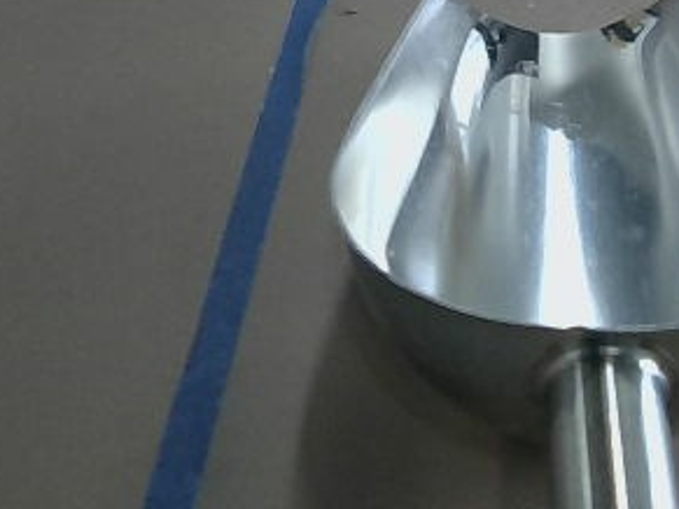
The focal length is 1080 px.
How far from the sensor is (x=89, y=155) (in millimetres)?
281

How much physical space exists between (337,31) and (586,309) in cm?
13.4

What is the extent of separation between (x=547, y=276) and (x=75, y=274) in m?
0.11

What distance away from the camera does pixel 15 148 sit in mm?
285

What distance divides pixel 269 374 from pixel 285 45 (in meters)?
0.11

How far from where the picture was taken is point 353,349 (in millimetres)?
234

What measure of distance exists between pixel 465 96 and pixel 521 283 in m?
0.05

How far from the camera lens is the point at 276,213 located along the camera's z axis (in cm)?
26.1

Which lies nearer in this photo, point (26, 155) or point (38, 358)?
point (38, 358)

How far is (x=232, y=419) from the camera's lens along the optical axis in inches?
8.90

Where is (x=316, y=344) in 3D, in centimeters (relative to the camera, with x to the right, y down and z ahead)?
(-0.5, 1.9, 23.5)

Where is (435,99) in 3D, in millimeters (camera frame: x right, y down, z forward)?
(21, -34, 236)

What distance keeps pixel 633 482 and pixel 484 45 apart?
0.436 feet

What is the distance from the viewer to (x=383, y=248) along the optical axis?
20.8 cm

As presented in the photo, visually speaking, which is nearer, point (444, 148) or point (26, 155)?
point (444, 148)

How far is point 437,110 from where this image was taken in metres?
0.23

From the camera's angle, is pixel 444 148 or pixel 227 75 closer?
pixel 444 148

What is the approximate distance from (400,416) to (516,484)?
27 millimetres

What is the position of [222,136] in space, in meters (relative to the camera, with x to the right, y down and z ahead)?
(-0.030, -0.030, 0.281)

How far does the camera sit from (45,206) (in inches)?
10.67

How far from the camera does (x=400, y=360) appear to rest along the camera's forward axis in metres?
0.23
